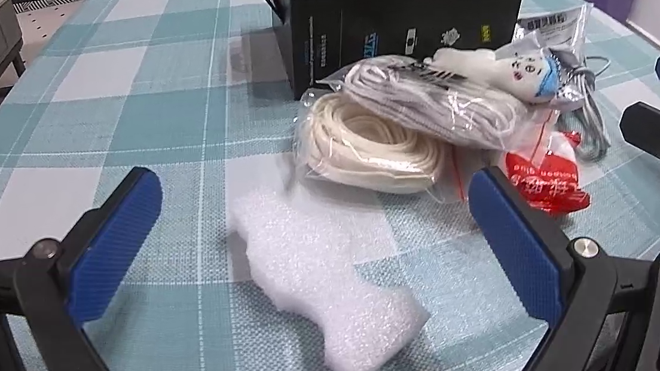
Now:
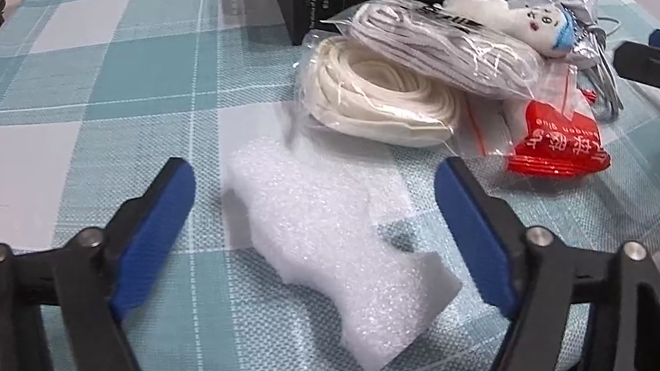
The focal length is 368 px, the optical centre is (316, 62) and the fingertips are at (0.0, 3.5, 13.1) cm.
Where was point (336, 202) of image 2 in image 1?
[323, 242]
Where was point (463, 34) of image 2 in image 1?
[443, 90]
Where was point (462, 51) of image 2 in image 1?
[442, 106]
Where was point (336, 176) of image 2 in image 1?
[324, 220]
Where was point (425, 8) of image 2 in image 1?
[414, 64]
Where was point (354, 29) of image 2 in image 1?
[346, 88]
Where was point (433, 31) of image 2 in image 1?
[416, 88]
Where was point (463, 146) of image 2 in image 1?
[444, 192]
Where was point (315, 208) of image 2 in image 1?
[303, 248]
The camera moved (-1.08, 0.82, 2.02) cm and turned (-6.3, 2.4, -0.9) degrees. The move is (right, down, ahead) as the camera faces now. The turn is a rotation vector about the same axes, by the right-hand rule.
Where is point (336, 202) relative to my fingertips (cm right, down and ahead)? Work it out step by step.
In image 1: (323, 242)
Lens distortion: noticeable, but triangulation still works here
Without the rotation = (323, 242) rotated by (6.3, -2.4, 0.9) degrees = (305, 194)
Parallax in x = 305 − 336 = -31 px
Pixels from centre = 305 − 316 = -11 px
Depth = (focal length × move right − pixels from centre × move ahead) ÷ parallax = (368 × (-1.08) − (-11) × 2.02) ÷ (-31) = (-397.44 − (-22.22)) ÷ (-31) = -375.22 ÷ (-31) = 12.1 cm
Right of the camera ≈ 0.7 cm
Down from the camera ≈ 4.8 cm
From the fingertips = (right, down, depth) − fingertips = (0.7, 4.8, 12.1) − (0.0, 3.5, 13.1) = (0.7, 1.3, -1.0) cm
Is that point where the fingertips would close? maybe
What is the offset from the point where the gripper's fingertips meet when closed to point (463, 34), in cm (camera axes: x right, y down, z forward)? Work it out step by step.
In image 1: (443, 90)
Lens distortion: too large to triangulate
Depth by eye ≈ 15.5 cm
Right of the camera ≈ 6.6 cm
Down from the camera ≈ -1.3 cm
From the fingertips = (right, down, depth) − fingertips = (6.6, -1.3, 15.5) − (0.0, 3.5, 13.1) = (6.6, -4.8, 2.4) cm
Is that point where the fingertips would close? no
